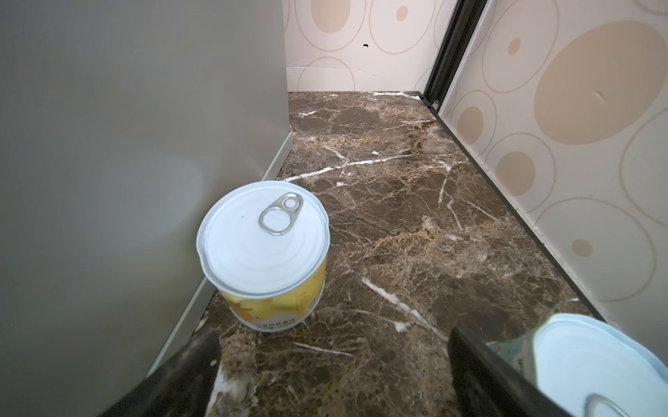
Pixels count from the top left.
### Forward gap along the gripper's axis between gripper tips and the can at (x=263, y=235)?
Approx. 5.6 cm

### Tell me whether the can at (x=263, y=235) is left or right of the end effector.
Left

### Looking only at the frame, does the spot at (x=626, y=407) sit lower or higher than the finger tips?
Lower

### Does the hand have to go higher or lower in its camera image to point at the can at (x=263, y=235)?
Up

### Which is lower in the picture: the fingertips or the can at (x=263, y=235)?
The fingertips

